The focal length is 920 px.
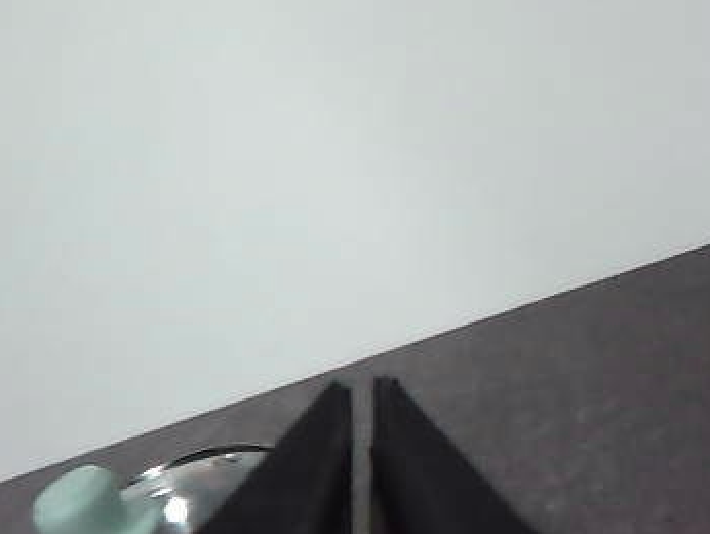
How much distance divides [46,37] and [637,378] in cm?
55.3

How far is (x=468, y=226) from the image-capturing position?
30.75 inches

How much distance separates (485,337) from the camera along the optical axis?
2.538 feet

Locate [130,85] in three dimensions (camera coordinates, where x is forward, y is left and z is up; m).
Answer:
(0.789, 0.194, 0.157)

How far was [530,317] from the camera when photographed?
2.514 ft

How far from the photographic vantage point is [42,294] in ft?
2.92

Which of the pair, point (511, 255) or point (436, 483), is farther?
point (511, 255)

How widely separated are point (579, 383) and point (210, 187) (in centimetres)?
36.3

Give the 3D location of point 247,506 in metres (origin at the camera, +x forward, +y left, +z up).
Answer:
(0.090, 0.010, -0.023)

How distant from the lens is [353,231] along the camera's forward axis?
80.5 centimetres

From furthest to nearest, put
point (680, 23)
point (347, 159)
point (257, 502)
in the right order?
point (347, 159) → point (680, 23) → point (257, 502)

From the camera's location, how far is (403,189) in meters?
0.78

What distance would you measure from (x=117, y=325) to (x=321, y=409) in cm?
80.9

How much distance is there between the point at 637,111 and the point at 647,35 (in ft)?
0.20

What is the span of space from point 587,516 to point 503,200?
1.043 ft

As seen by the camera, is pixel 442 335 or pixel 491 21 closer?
pixel 491 21

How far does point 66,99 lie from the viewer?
80.6cm

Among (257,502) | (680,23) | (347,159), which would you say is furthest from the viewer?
(347,159)

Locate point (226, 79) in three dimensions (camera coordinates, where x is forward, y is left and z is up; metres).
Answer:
(0.769, 0.108, 0.158)

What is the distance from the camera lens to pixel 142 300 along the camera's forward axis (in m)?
0.87

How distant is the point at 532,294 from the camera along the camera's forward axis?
792 millimetres

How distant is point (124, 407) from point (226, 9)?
16.26 inches
